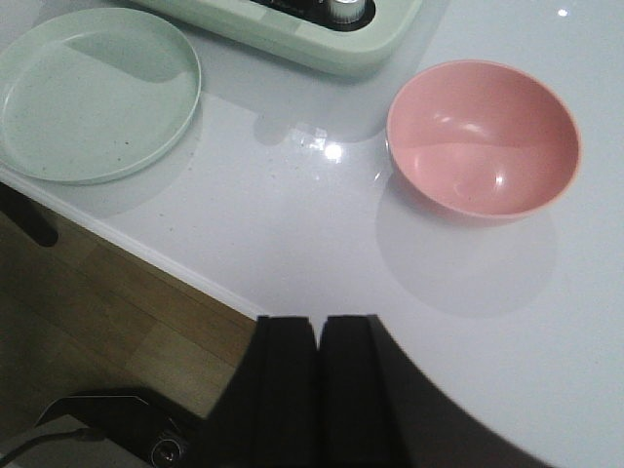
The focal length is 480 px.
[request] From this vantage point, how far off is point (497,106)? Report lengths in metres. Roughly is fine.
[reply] It's roughly 0.38 metres from the lens.
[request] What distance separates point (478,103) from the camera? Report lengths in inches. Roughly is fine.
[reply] Roughly 15 inches from the viewpoint.
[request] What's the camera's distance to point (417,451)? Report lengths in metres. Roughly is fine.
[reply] 0.07 metres.
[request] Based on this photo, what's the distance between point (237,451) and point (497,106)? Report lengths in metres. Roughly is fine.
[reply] About 0.37 metres.
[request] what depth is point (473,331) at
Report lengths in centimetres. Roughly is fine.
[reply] Maybe 34 centimetres.
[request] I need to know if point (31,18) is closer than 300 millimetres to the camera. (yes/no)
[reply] no
